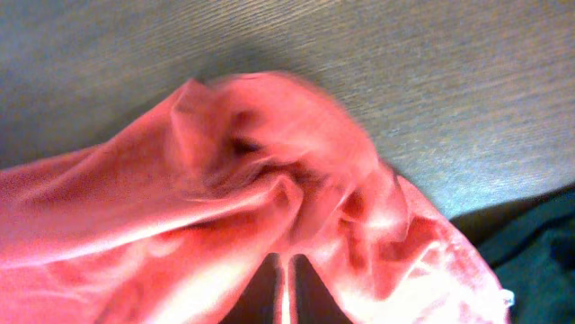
Query: How far must I push the gripper forward so the fingertips line up with the grey garment at (x=527, y=252)? [meters] Format: JSON
Result: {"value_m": 0.065}
Query: What lateral offset do the fingertips have to make up to be aligned with the grey garment at (x=527, y=252)? [meters] Format: JSON Count left as positive.
Result: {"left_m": -0.146}
